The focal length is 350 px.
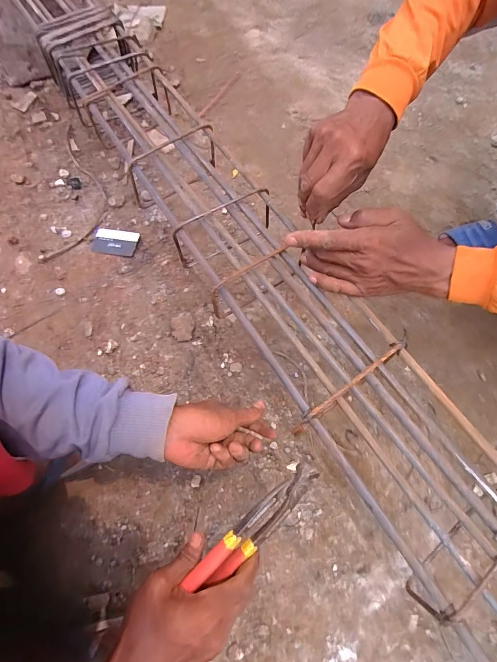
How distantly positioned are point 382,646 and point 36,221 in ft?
3.034

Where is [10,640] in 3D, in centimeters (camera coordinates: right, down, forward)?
(-29.6, 38.5, 44.3)

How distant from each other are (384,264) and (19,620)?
626mm

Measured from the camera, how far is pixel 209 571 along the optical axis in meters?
0.340

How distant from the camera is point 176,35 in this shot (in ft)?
3.300

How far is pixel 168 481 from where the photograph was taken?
1.742ft

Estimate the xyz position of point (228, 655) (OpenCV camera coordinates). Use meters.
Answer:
(-0.025, 0.405, 0.443)

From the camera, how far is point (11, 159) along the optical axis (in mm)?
815

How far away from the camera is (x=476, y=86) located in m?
0.882

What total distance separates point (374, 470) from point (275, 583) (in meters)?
0.207

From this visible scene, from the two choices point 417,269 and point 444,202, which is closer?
point 417,269

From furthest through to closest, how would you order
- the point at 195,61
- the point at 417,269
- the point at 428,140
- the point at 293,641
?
the point at 195,61 > the point at 428,140 > the point at 293,641 > the point at 417,269

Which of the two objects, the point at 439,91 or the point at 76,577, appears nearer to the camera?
the point at 76,577

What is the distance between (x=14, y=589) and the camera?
1.538 feet

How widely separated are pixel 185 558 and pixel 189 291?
1.412 feet

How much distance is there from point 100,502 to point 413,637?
17.88 inches

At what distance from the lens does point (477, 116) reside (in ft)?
2.680

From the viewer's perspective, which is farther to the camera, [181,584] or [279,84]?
[279,84]

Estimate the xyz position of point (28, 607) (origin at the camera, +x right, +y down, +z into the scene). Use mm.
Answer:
(-287, 360, 464)

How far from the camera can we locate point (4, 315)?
0.647 meters

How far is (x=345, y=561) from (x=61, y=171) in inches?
36.31

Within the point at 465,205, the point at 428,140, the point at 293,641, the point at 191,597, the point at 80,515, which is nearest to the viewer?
the point at 191,597

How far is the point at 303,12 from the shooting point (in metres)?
1.028
